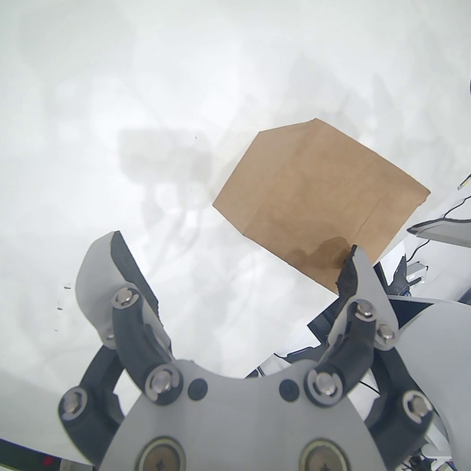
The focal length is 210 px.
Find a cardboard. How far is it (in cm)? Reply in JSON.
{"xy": [306, 192], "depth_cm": 12.0}
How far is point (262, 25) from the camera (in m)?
0.16
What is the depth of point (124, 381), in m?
0.23
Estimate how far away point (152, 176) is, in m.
0.17
